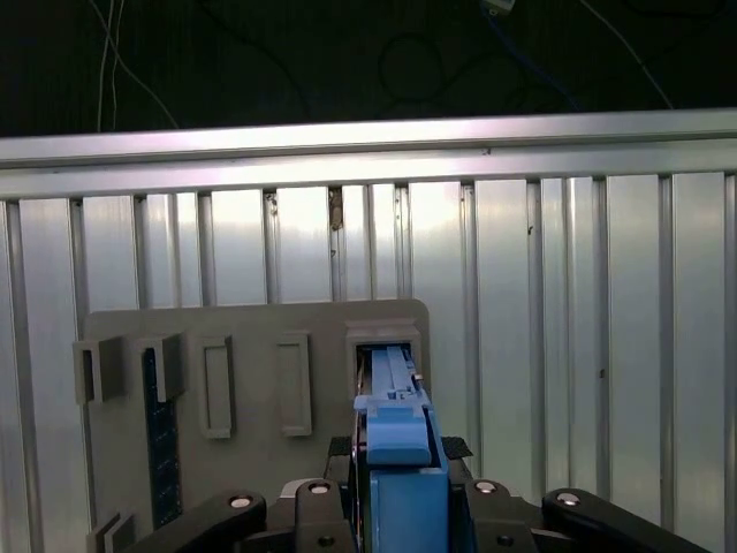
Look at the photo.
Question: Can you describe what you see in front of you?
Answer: I see a ridged, silvery metal surface with a flat board on it that has several raised slots and holders. My dark gripper is at the bottom of the view, with a blue object between its fingers lined up with one of the holders. Beyond the metal edge it is dark, with a few loose cables visible.

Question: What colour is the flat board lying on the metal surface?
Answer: The flat board is grey.

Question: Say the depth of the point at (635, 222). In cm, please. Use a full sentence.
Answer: The distance between the lens and the point at (635, 222) is 27.3 centimeters.

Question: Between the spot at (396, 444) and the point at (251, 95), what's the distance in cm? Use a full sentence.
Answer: As the crow flies, the spot at (396, 444) to the point at (251, 95) is 102.6 centimeters.

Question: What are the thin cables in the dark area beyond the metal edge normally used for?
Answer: Cables like those are normally used to carry power or data between devices.

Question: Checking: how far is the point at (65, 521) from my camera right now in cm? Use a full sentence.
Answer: The range from the camera to the point at (65, 521) is 28.6 centimeters.

